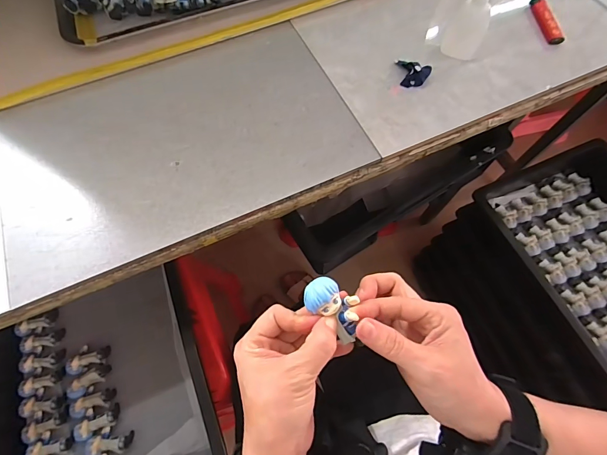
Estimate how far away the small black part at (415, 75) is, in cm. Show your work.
Edges: (398, 66), (431, 66)
Real size ≈ 4.0 cm
Apparent size = 431 - 398 = 33 px
Focal length ≈ 350 px
Distance = focal length · real size / apparent size = 350 · 4.0 / 33 = 42.4 cm
